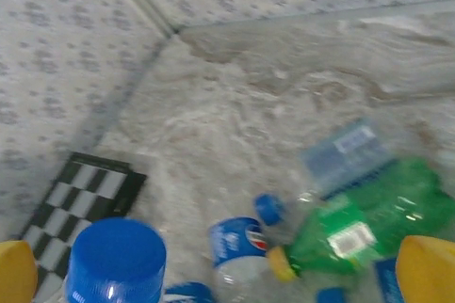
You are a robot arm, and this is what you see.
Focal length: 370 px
Prompt: Seen from the reverse side of a transparent slide of this photo, which side of the green bottle at pixel <359, 228> is the blue-capped bottle at pixel <108, 301> on: right or left?
Response: right

Prompt: Trimming the picture from its left side, which would disappear sooner: the blue-capped bottle at pixel <108, 301> or the green bottle at pixel <359, 228>?
Response: the blue-capped bottle

